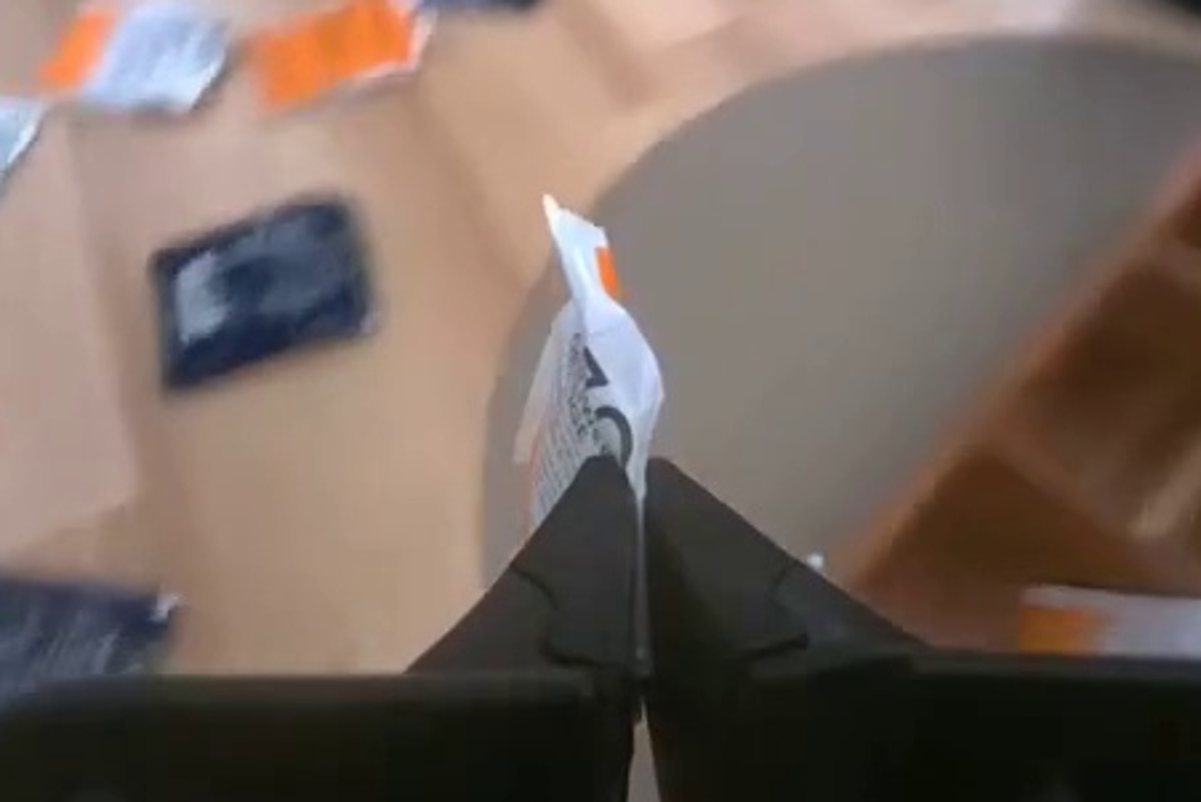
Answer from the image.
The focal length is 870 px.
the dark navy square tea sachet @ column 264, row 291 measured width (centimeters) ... 7.2
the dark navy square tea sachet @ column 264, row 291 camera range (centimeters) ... 29.9
